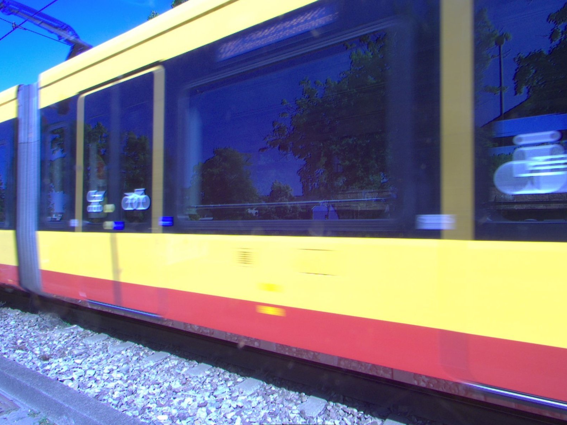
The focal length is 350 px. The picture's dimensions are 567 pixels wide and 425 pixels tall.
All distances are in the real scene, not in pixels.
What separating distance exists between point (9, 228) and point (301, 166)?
5.02 meters

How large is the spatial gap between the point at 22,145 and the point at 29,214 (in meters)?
1.23

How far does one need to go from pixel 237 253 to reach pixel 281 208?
1.78 feet

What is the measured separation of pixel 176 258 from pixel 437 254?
2.24 metres

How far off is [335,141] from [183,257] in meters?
1.68

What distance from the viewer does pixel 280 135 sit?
2.75 meters

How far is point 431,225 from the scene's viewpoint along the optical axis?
1952 millimetres

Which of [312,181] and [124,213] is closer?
[312,181]

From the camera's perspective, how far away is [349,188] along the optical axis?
7.46 feet

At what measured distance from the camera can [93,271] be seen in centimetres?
403

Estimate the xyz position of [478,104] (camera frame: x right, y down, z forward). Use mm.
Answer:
(1047, -556, 1842)

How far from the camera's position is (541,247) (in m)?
1.68

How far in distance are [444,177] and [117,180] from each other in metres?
3.36

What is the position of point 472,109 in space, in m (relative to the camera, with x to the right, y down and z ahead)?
(1.03, -0.54, 1.88)

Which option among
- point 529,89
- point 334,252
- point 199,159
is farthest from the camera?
point 199,159

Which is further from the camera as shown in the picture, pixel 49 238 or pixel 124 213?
pixel 49 238

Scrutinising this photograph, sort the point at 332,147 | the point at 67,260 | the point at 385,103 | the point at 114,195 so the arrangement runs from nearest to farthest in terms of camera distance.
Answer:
1. the point at 385,103
2. the point at 332,147
3. the point at 114,195
4. the point at 67,260

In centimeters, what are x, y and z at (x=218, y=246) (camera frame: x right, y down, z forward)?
(-54, 28, 290)

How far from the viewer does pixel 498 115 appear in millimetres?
3934

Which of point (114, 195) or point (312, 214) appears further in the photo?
point (114, 195)

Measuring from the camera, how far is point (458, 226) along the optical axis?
1.88 meters

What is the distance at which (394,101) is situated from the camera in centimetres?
211

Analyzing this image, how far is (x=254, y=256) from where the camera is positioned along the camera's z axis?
269 centimetres
